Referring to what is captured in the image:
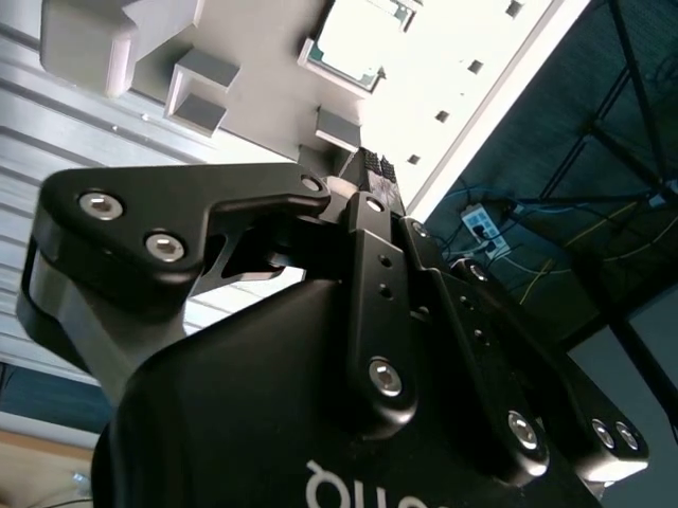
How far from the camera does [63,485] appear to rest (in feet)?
3.311

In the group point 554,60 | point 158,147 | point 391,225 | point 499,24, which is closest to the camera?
point 391,225

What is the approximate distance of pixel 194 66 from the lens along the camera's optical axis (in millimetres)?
257

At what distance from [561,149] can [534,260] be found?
40.9 cm

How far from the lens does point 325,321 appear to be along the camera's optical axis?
84 mm

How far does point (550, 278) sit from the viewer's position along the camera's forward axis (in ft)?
4.922

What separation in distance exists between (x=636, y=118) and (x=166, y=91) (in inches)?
51.03

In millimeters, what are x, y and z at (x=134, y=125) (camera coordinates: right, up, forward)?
(-155, 98, 320)

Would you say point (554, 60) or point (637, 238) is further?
point (637, 238)

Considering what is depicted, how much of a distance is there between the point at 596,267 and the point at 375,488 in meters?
1.638

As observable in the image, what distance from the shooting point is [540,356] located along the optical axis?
107 millimetres

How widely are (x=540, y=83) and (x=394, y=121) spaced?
3.249 ft

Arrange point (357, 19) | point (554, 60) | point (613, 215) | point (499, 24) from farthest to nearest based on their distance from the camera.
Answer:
point (613, 215), point (554, 60), point (499, 24), point (357, 19)

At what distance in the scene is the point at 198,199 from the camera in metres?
0.090

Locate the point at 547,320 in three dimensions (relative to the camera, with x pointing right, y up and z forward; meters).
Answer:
(0.828, -0.266, 1.643)

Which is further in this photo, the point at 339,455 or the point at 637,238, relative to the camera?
the point at 637,238

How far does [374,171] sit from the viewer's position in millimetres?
159

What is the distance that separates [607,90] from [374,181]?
125.4 cm

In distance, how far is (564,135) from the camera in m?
1.187

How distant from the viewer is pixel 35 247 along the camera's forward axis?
78 mm

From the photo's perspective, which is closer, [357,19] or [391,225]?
[391,225]

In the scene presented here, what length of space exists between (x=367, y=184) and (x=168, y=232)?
8.2 centimetres

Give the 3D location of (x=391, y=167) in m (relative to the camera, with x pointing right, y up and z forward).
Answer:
(0.023, 0.035, 0.176)
